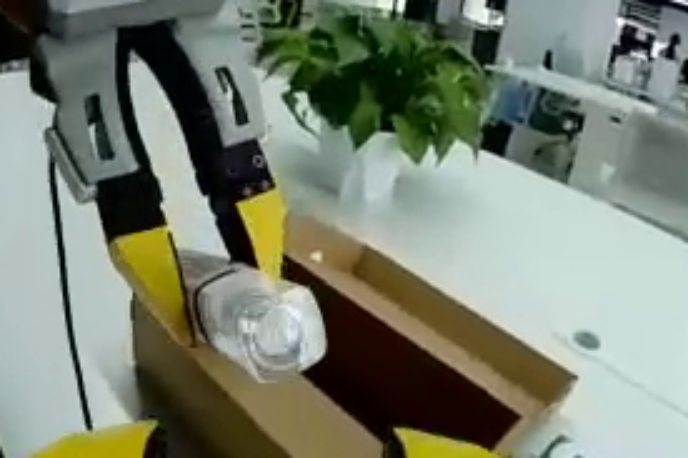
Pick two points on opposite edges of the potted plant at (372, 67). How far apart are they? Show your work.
True span: about 25.4 cm
Opposite edges: (341, 13), (424, 155)
Span in the image = sqrt((424 - 341)^2 + (155 - 13)^2) = 164 px
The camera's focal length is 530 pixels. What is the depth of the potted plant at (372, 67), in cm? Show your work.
Distance = focal length * true span / span in the image = 530 * 25.4 / 164 = 82.1 cm
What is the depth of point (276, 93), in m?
1.533
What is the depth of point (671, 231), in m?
1.539
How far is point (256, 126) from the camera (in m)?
0.217
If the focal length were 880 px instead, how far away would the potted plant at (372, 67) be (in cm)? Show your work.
Distance = focal length * true span / span in the image = 880 * 25.4 / 164 = 136.3 cm
